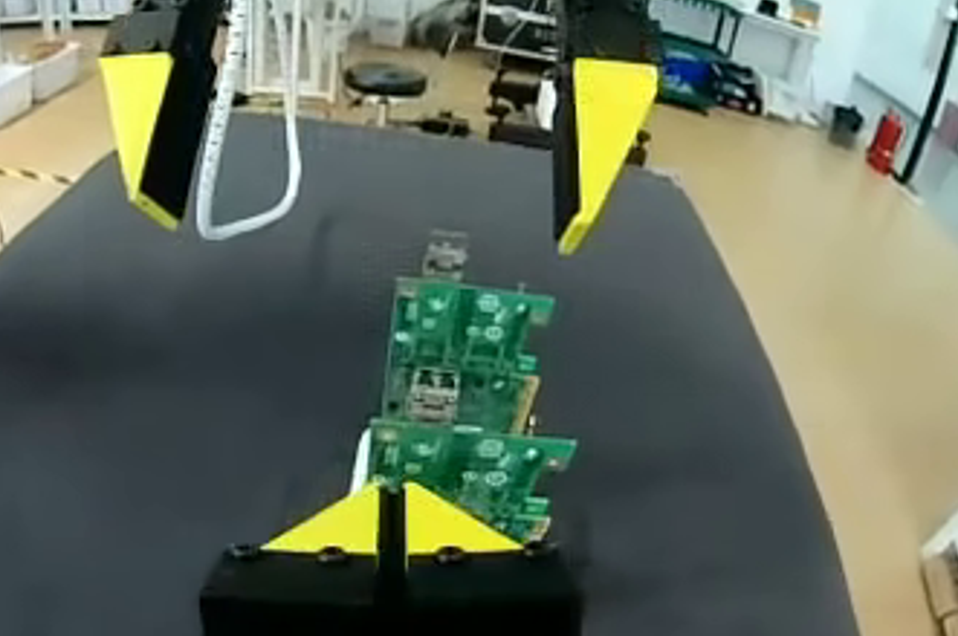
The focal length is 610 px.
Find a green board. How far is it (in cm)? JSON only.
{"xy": [476, 469], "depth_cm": 19.3}
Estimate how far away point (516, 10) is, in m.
3.373
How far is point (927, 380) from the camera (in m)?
1.607
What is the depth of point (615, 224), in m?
0.621
